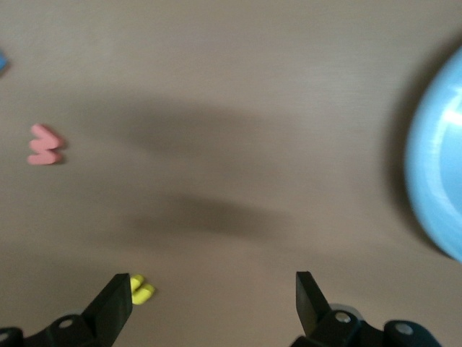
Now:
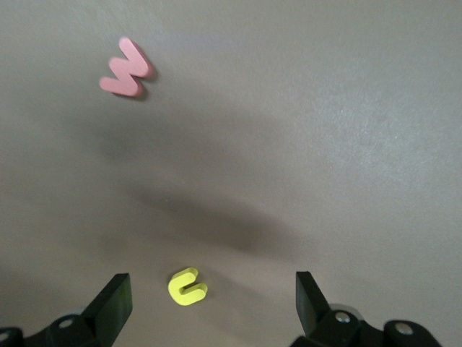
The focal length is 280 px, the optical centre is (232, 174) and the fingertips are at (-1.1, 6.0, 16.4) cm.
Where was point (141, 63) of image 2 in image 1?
[51, 139]
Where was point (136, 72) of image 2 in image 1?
[50, 146]
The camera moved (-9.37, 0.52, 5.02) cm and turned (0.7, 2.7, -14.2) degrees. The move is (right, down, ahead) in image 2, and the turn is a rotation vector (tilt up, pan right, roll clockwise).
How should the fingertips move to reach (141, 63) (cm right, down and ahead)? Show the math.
In image 1: (51, 139)
Lens distortion: small
Corrected for the turn = (51, 139) rotated by (-0.7, -2.7, 14.2) degrees = (47, 95)
Disparity in x = 47 - 141 = -94 px
Pixels from centre = 47 - 232 = -185 px
Depth = (focal length * move right - pixels from centre * move ahead) / disparity = (280 * (-9.37) - (-185) * 5.02) / (-94) = (-2623.6 - (-928.7)) / (-94) = -1694.9 / (-94) = 18.0 cm
Right of the camera = (x - centre x) * depth / focal length = (141 - 232) * 18.0 / 280 = -5.8 cm
Down from the camera = (y - centre y) * depth / focal length = (63 - 174) * 18.0 / 280 = -7.1 cm
Offset = (right, down, depth) - fingertips = (-5.8, -7.1, 18.0) - (-1.1, 6.0, 16.4) = (-4.7, -13.1, 1.6) cm
If I closed now, would that point be between the fingertips? no
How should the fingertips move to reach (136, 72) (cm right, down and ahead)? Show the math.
In image 1: (50, 146)
Lens distortion: small
Corrected for the turn = (50, 146) rotated by (-0.7, -2.7, 14.2) degrees = (44, 102)
Disparity in x = 44 - 136 = -92 px
Pixels from centre = 44 - 232 = -188 px
Depth = (focal length * move right - pixels from centre * move ahead) / disparity = (280 * (-9.37) - (-188) * 5.02) / (-92) = (-2623.6 - (-943.76)) / (-92) = -1679.84 / (-92) = 18.3 cm
Right of the camera = (x - centre x) * depth / focal length = (136 - 232) * 18.3 / 280 = -6.3 cm
Down from the camera = (y - centre y) * depth / focal length = (72 - 174) * 18.3 / 280 = -6.7 cm
Offset = (right, down, depth) - fingertips = (-6.3, -6.7, 18.3) - (-1.1, 6.0, 16.4) = (-5.2, -12.7, 1.9) cm
If I closed now, would that point be between the fingertips? no
